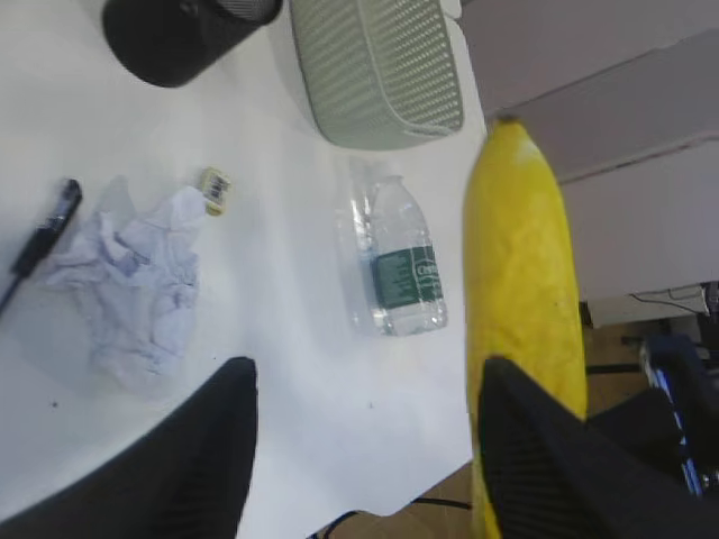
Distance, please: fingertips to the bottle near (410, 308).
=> The straight-line distance between the gripper tips and the bottle near (410, 308) is 393 millimeters.
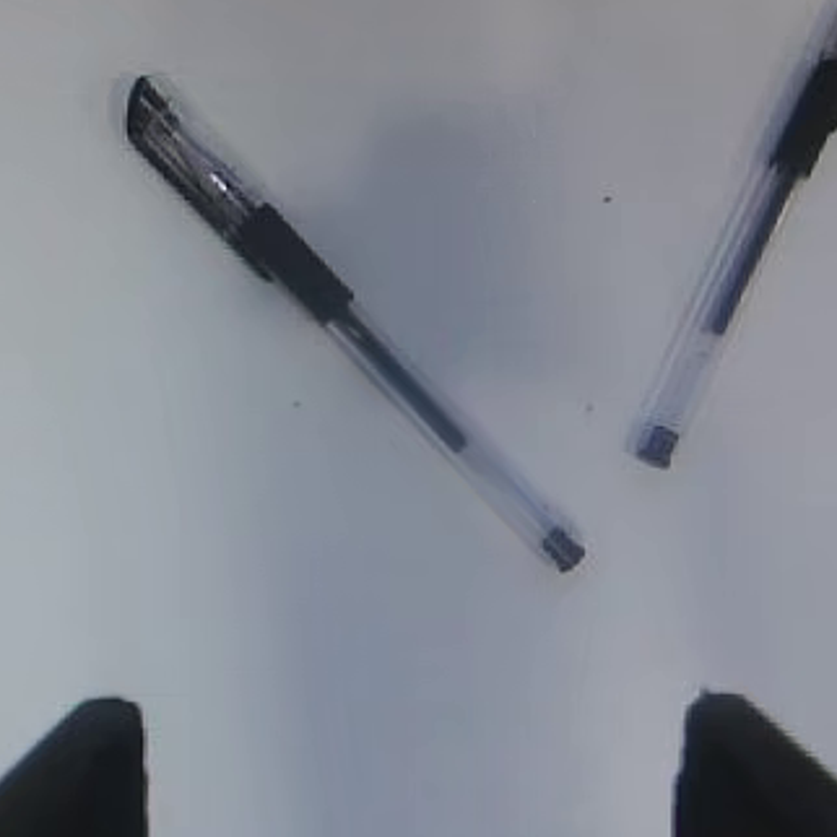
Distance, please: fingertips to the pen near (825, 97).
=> The straight-line distance between the gripper tips and the pen near (825, 97) is 258 millimeters.
